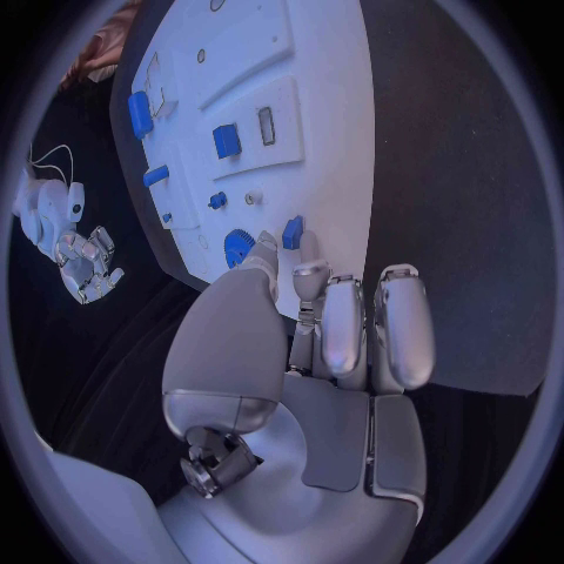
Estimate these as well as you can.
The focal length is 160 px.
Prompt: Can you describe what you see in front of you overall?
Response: A large grey robotic hand reaches over a white work surface that holds several blue pieces and pale boards with cut-outs. Another robotic hand is off to the left against a dark background, and part of a person's hand or arm shows at the upper left.

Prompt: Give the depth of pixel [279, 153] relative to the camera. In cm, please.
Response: 11.3

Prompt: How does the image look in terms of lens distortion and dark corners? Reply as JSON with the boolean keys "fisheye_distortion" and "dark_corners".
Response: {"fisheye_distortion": true, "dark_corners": true}

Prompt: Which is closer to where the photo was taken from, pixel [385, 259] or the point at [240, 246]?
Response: pixel [385, 259]

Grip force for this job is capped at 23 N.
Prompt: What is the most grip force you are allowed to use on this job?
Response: 23 N

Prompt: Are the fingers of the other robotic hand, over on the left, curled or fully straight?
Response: Partly curled

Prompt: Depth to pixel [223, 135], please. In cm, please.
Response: 10.7

